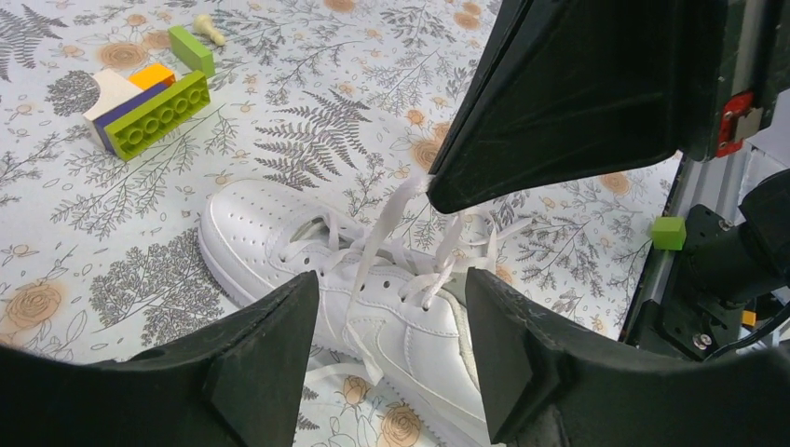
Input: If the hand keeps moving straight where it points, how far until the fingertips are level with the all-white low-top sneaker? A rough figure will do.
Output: roughly 16 millimeters
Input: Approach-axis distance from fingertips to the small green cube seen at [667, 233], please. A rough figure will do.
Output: roughly 178 millimeters
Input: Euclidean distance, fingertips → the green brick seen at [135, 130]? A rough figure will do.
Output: roughly 279 millimeters
